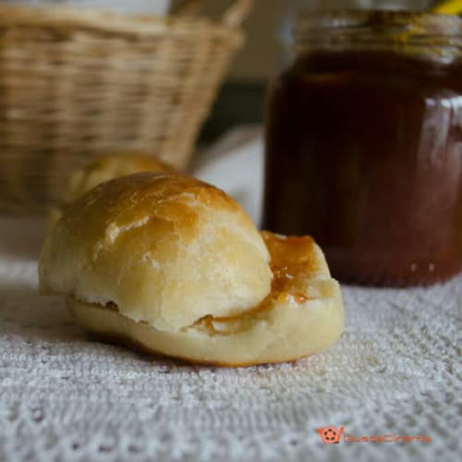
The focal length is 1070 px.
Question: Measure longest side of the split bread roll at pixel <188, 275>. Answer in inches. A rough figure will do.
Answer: About 4 inches.

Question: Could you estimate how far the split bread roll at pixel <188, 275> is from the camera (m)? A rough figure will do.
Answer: About 0.33 meters.

